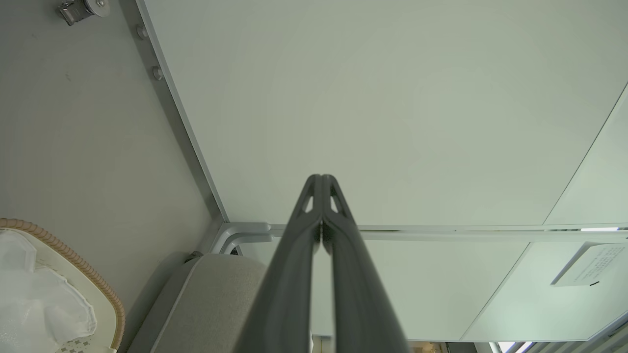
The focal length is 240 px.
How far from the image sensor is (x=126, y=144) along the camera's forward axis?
53.0 cm

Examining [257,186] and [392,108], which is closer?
[392,108]

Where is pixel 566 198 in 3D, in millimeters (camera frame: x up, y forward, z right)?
(-77, 683, 743)

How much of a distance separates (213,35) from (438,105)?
571mm

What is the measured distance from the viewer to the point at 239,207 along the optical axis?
2.906 ft

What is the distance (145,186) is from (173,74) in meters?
0.30

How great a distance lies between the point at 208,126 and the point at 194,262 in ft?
1.29

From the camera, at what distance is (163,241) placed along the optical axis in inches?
26.91

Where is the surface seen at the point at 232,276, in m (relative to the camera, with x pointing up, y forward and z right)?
(-0.272, 0.623, -0.214)

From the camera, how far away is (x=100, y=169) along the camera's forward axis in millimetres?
477

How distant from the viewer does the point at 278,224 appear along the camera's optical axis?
91.6 centimetres

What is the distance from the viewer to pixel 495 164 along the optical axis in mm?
651

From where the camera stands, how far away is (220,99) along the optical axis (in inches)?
25.89

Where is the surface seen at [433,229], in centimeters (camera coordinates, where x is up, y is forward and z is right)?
(-19.5, 81.7, 40.3)

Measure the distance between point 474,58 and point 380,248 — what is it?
661 mm

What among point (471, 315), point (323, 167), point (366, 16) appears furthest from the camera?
point (471, 315)

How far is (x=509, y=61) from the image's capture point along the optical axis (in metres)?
0.50

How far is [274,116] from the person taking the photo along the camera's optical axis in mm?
662

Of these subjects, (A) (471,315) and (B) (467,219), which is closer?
(B) (467,219)

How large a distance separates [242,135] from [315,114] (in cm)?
23.0

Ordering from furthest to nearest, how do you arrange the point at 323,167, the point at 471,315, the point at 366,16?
the point at 471,315
the point at 323,167
the point at 366,16

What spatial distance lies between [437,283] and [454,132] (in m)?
0.66

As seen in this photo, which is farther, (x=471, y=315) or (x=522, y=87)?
(x=471, y=315)
